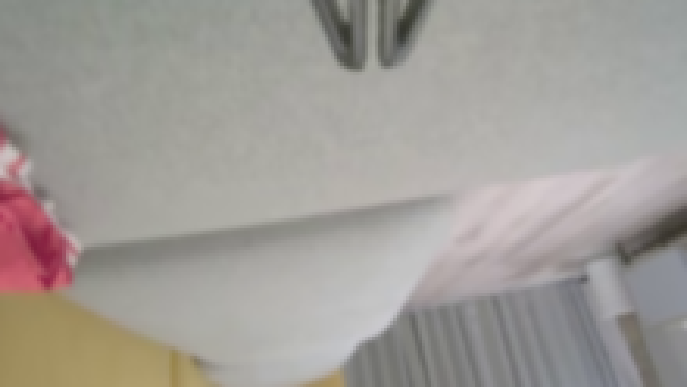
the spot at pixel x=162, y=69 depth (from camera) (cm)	22.2
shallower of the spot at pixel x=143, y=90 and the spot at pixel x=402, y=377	spot at pixel x=143, y=90
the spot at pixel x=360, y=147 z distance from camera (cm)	32.0
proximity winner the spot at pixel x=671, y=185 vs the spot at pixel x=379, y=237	spot at pixel x=379, y=237
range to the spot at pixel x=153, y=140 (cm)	27.5
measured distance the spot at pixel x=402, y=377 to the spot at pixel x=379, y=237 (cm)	327.1
